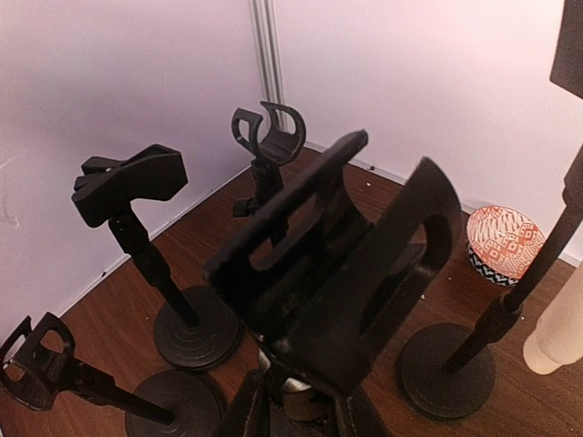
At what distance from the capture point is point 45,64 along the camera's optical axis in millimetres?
262

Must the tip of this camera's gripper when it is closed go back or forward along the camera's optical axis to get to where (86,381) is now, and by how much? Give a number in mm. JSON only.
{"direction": "forward", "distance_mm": 50}

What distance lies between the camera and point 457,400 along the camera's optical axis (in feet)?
0.760

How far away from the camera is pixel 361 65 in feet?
1.451

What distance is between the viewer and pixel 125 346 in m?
0.316

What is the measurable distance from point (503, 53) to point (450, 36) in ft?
0.242

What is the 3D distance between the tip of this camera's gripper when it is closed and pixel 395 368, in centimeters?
23.8

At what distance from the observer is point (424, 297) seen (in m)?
0.338

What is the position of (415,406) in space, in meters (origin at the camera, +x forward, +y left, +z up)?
(0.240, -0.114, -0.181)

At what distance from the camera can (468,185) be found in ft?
1.430

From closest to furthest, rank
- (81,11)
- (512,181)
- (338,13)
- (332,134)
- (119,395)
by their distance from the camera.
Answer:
(119,395) → (81,11) → (512,181) → (338,13) → (332,134)

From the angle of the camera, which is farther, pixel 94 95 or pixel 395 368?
pixel 94 95

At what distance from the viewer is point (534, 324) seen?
284 millimetres

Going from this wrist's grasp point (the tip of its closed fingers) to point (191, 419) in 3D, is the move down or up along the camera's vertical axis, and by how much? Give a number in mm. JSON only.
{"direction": "down", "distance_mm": 141}

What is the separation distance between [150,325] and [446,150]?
19.08 inches

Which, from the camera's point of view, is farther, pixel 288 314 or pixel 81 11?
pixel 81 11

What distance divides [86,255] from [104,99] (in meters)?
0.245

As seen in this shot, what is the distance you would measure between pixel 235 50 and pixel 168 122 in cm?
17.8

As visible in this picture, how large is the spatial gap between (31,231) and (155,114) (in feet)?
0.854

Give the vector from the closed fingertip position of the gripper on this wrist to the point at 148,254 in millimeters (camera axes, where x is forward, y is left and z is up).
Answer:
(136, 120, 24)

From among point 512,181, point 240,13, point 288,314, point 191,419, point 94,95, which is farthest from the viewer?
point 240,13

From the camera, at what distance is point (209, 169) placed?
1.854 feet

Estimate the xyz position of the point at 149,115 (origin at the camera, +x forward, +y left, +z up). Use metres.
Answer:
(0.421, 0.224, 0.155)

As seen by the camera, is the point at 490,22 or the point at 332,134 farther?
the point at 332,134

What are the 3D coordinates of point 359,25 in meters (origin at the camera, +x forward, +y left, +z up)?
(0.398, -0.095, 0.288)

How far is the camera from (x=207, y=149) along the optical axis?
0.543 m

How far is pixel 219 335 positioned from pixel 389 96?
0.412 m
